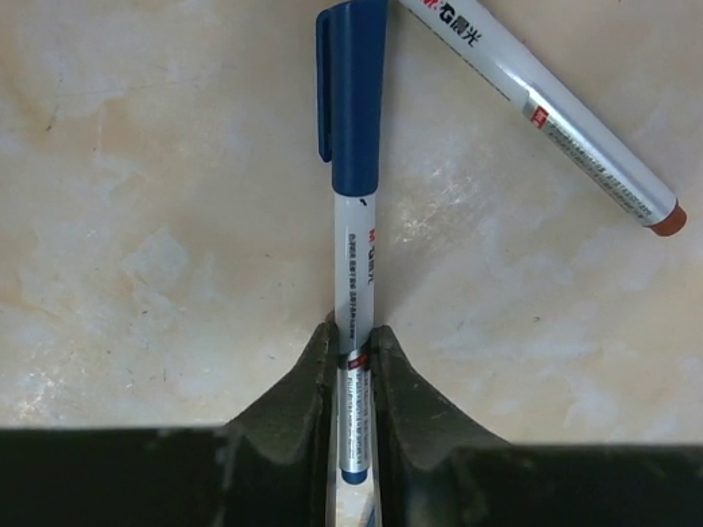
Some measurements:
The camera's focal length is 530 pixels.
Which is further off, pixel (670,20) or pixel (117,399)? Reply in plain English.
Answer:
Looks like pixel (117,399).
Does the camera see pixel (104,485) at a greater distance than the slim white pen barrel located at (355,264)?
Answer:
no
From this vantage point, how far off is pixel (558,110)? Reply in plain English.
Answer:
Approximately 11.6 cm.
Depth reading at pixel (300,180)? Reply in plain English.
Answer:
The camera is 13.0 cm from pixel (300,180).
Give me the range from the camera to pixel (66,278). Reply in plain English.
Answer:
Roughly 13.7 cm.
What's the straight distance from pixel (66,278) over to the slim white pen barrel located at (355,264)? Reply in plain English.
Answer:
Best guess: 7.6 cm.
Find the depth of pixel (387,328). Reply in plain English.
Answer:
13.8 cm or so.
